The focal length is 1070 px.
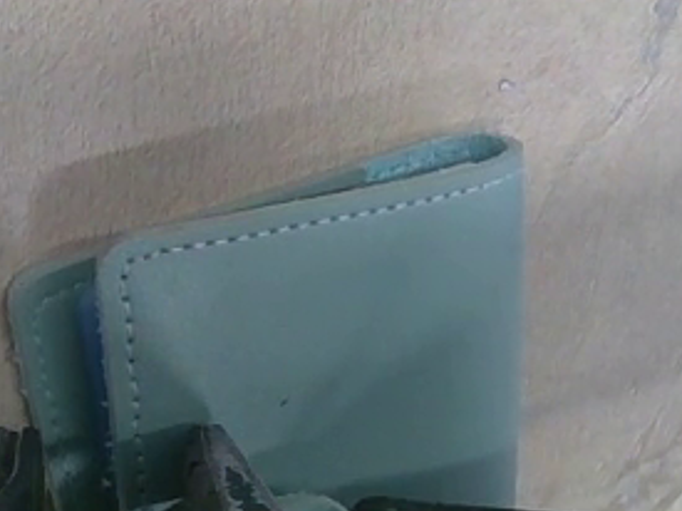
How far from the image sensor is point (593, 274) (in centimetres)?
20.8

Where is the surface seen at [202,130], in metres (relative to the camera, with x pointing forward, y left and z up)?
(0.149, 0.020, 0.018)

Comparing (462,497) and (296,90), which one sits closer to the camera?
(296,90)

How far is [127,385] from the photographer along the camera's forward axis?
140 mm

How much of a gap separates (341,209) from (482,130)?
0.038 m

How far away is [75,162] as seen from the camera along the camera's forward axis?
0.139 m

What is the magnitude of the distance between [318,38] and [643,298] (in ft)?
0.319

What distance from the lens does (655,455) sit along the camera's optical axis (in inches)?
9.51

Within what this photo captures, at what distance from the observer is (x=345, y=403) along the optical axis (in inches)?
6.34

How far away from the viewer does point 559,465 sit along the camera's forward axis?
223mm

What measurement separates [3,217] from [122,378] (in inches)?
1.05

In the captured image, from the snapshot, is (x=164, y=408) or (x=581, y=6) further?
(x=581, y=6)

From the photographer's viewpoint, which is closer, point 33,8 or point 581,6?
point 33,8

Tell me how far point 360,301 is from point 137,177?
3.7 cm

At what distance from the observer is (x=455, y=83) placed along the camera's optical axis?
0.568 feet

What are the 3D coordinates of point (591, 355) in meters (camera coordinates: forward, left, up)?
(0.217, -0.047, -0.020)

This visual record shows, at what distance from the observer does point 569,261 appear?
203 millimetres

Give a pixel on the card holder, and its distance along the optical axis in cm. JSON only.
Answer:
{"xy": [341, 338], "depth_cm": 15.7}
